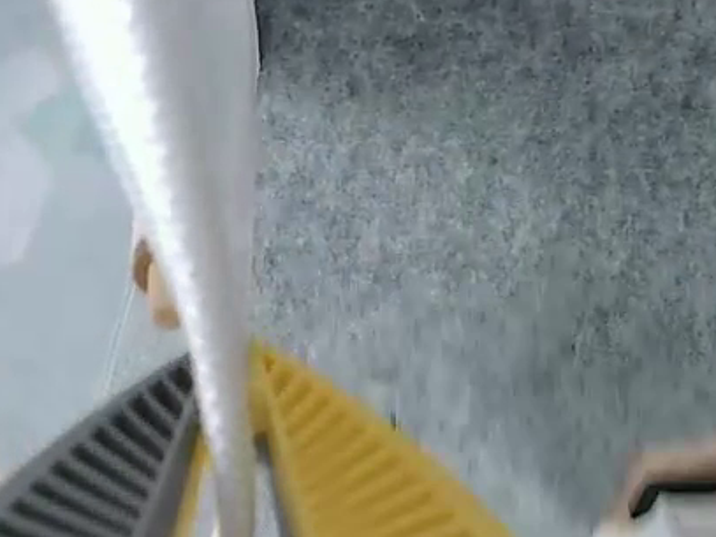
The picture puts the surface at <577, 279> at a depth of 26 centimeters.
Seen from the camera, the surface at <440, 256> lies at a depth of 27 centimeters.
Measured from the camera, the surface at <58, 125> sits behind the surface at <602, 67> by 4 centimeters.
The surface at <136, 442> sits 8 centimeters from the camera.
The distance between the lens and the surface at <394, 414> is 28 centimeters.
